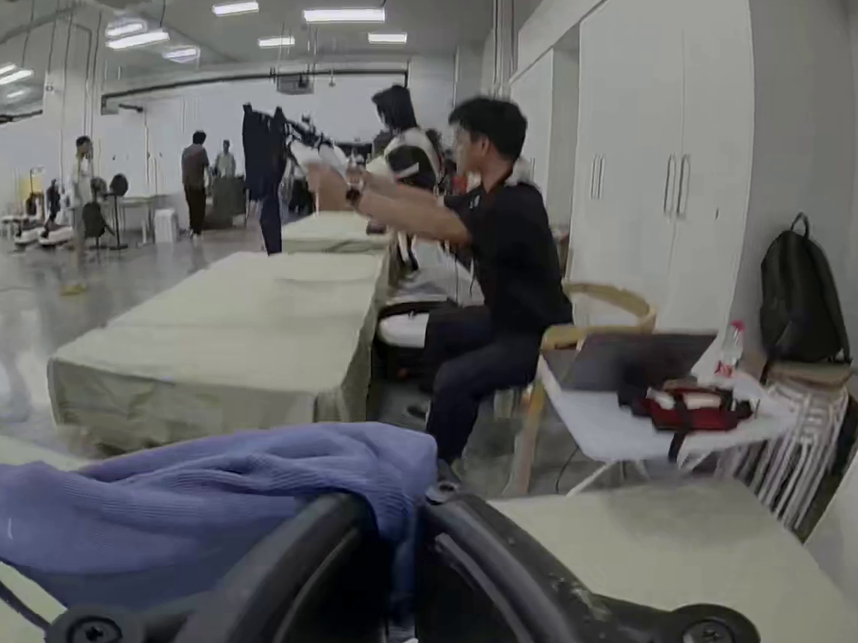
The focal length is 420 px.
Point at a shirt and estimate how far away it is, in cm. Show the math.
Position in the image: (515, 253)
Opposite edges: (475, 273), (555, 241)
Size in the image = √((555 - 475)² + (273 - 241)²) = 86 px
Real size ≈ 26.7 cm
Depth = focal length · real size / size in the image = 420 · 26.7 / 86 = 130.4 cm
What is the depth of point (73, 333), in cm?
246.9
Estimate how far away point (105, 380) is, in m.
1.16
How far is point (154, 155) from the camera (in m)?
6.12
